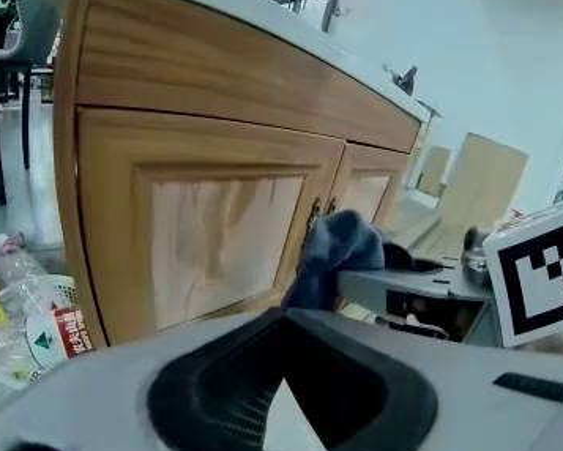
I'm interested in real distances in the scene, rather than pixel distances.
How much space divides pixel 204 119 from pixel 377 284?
17.6 centimetres

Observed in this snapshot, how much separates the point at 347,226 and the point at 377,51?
3.00 metres

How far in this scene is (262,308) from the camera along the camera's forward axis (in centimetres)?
35.9

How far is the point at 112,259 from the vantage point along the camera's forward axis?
0.16m

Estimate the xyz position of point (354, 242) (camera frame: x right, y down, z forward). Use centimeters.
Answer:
(5.8, 1.4, 18.9)

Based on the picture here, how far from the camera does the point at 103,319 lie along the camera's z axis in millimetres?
180

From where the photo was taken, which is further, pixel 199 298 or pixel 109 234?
pixel 199 298

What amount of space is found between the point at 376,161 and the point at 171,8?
35.8 centimetres

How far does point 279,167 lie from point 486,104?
256.4 cm

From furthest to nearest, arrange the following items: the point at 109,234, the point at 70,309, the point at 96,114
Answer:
the point at 70,309, the point at 109,234, the point at 96,114

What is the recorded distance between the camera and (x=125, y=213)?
153 millimetres

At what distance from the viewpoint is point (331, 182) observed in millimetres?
309

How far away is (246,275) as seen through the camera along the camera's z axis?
30.0 cm

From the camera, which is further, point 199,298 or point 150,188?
point 199,298

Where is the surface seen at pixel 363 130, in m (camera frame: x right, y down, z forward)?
(0.114, -0.130, 0.301)

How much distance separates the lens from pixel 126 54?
0.10 meters

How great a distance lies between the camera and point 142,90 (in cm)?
11.8

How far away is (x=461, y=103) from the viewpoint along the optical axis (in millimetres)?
1776

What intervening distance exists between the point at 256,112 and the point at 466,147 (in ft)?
8.24

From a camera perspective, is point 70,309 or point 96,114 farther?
point 70,309

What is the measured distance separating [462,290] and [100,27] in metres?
0.26

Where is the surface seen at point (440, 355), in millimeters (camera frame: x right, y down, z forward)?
(52, 45, 67)

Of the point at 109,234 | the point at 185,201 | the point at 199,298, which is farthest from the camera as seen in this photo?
the point at 199,298
